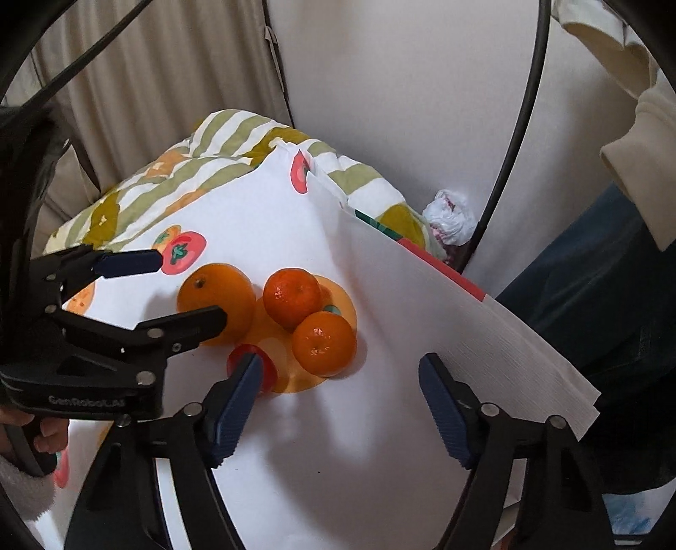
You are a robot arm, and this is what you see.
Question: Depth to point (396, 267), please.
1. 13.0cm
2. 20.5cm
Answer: 1

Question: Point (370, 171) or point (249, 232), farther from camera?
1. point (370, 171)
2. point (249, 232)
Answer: 1

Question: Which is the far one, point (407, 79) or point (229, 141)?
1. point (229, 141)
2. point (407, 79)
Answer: 1

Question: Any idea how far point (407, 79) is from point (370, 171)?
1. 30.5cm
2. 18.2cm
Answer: 1

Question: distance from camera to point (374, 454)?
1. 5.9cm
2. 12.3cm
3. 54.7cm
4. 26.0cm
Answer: 2

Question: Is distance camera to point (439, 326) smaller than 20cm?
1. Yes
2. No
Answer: 1

